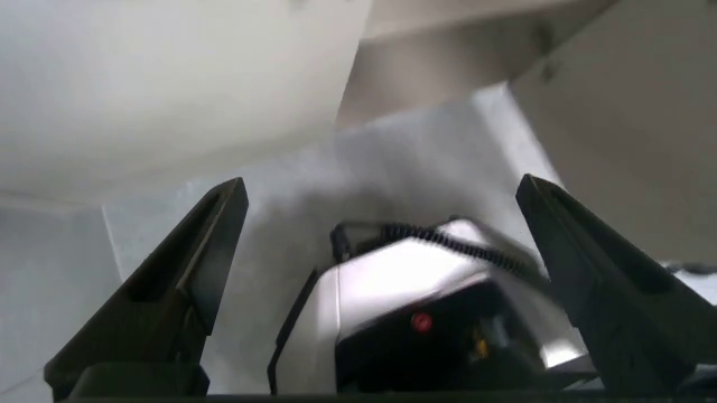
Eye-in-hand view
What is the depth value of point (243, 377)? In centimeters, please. Approximately 70 cm.
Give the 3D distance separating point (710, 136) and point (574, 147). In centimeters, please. About 21 cm.
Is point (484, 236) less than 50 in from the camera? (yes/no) yes
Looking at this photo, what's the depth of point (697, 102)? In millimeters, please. Estimated at 466 mm.
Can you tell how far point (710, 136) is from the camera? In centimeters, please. Around 47 cm.
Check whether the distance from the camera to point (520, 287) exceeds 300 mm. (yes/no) yes
